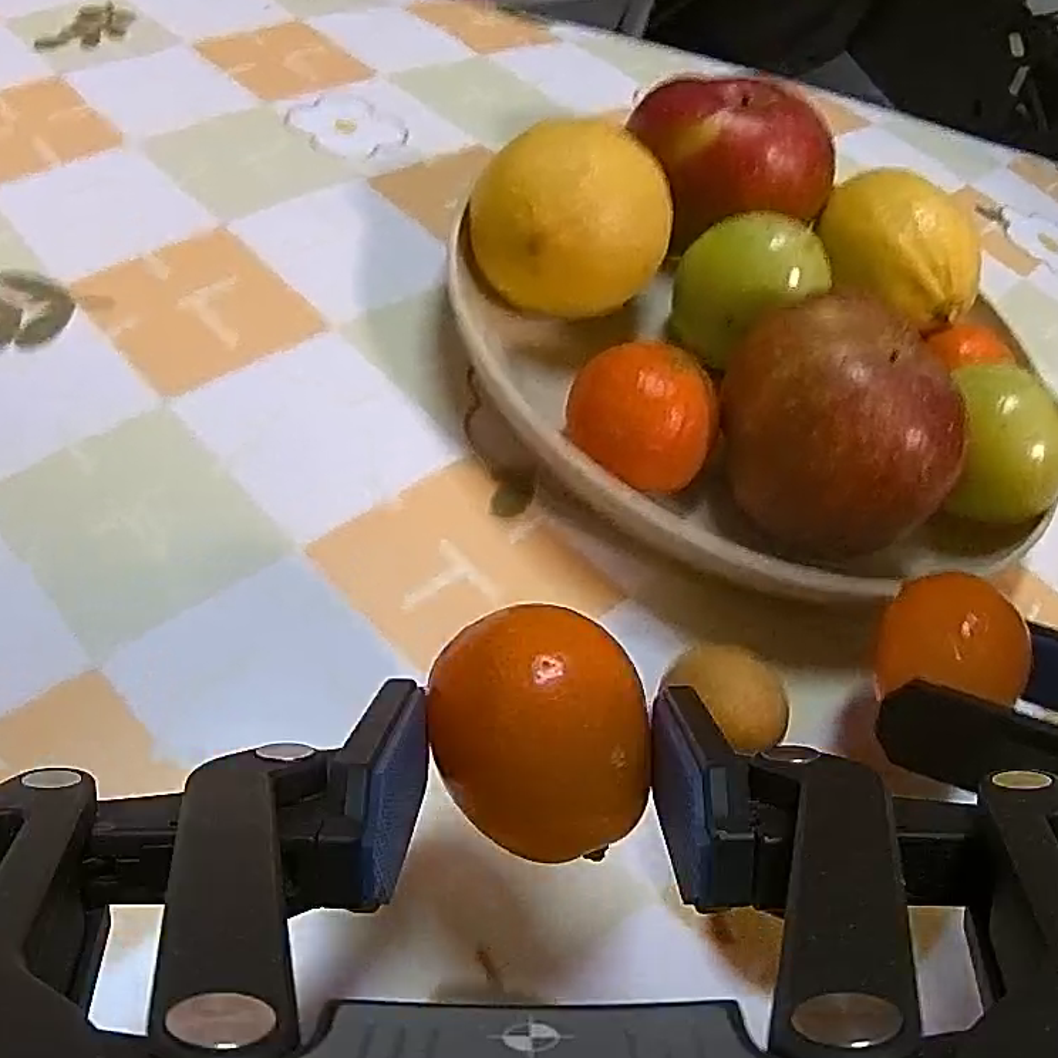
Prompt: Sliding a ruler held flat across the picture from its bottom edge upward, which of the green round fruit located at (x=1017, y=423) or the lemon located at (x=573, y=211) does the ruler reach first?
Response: the green round fruit

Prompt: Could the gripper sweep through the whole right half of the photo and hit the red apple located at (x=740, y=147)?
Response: yes

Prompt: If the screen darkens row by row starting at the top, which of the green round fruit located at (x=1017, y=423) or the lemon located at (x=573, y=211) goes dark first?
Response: the lemon

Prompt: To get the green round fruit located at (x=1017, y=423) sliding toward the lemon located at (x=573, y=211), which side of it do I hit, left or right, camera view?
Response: right

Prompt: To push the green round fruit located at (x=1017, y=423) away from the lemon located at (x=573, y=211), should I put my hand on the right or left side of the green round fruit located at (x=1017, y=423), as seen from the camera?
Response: left

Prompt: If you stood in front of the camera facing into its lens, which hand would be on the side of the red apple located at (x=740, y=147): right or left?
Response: left

